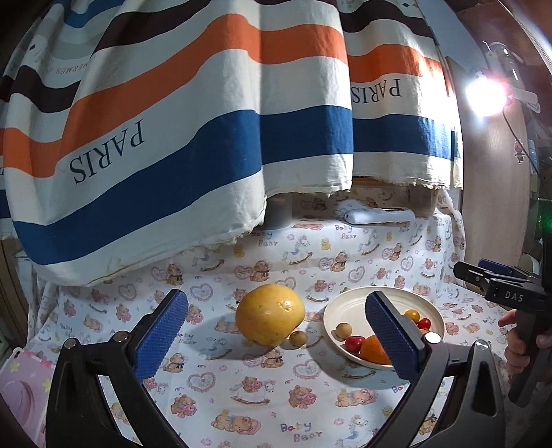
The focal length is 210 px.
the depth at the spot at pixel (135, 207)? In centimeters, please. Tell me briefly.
Estimated at 21.0 cm.

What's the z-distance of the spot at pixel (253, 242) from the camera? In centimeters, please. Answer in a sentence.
I'd say 30.2 cm.

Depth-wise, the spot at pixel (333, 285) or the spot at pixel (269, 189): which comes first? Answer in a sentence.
The spot at pixel (269, 189) is in front.

